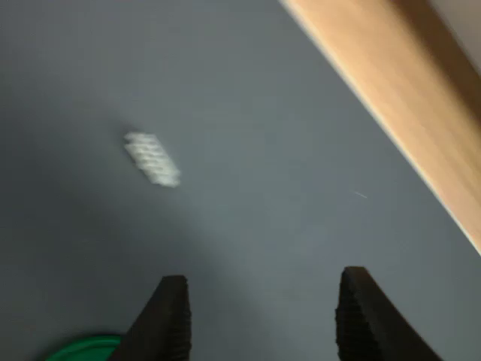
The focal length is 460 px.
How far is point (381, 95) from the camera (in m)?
0.272
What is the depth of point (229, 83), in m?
0.251
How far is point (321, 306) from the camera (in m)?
0.272
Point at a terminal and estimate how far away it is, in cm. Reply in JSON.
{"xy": [152, 159], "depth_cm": 24.4}
